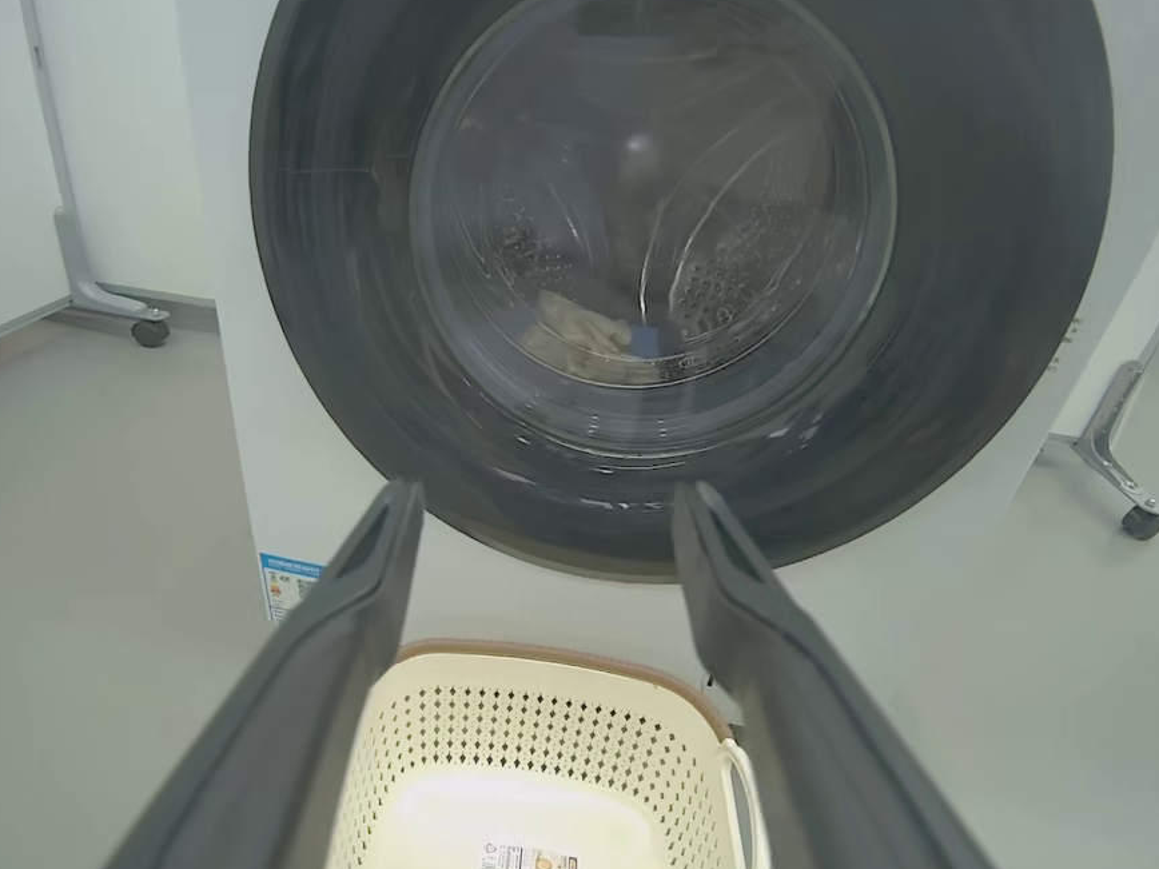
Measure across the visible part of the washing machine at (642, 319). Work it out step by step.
Real span ≈ 57.9 cm
Endpoints: (219, 319), (1107, 319)
Span in pixels = 1107 - 219 = 888 px
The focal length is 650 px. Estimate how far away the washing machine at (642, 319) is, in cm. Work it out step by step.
Distance = focal length * real span / span in pixels = 650 * 57.9 / 888 = 42.4 cm
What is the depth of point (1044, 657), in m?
0.77
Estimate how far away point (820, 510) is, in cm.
43.0
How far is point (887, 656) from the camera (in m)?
0.54
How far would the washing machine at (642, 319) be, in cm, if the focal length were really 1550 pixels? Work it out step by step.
Distance = focal length * real span / span in pixels = 1550 * 57.9 / 888 = 101.1 cm
